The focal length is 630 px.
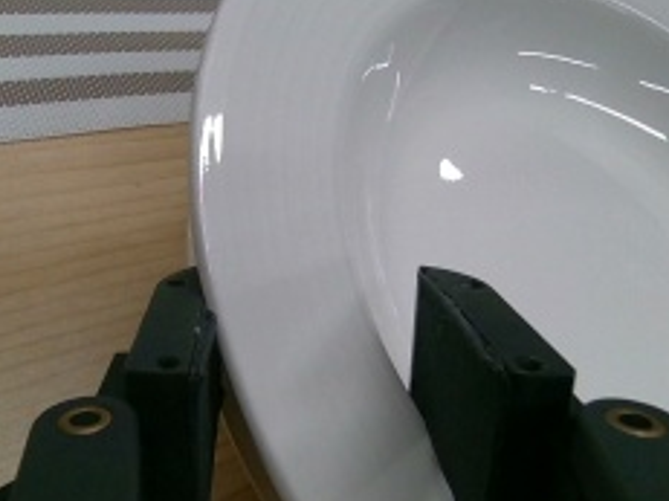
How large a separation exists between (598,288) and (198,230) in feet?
0.416

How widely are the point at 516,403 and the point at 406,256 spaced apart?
7.8cm

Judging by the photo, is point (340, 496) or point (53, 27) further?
point (53, 27)

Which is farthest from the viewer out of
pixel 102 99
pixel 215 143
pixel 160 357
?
pixel 102 99

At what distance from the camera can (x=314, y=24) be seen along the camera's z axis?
0.124 m

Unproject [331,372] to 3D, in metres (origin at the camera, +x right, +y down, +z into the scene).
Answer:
(-0.001, 0.018, 0.090)

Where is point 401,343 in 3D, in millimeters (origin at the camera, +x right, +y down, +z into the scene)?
(13, 18, 125)

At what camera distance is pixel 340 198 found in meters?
0.106

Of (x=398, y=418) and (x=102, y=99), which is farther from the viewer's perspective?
(x=102, y=99)

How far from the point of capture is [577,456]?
0.228 ft

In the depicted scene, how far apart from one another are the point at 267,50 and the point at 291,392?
0.062m

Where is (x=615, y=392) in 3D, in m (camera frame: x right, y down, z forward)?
(0.072, 0.037, 0.169)

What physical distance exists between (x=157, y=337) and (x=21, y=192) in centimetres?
10.6

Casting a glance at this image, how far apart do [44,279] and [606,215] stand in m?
0.155

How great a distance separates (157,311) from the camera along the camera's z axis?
0.085 m

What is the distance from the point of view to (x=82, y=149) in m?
0.178

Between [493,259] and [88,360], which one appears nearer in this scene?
[88,360]

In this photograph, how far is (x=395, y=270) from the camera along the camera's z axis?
142 mm

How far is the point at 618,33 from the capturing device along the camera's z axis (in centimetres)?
19.0

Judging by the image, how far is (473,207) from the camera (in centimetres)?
17.0

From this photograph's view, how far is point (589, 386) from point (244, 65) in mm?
119

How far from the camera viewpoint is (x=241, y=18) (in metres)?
0.113

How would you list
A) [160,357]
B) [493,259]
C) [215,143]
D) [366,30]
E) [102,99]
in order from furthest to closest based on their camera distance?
1. [102,99]
2. [493,259]
3. [366,30]
4. [215,143]
5. [160,357]
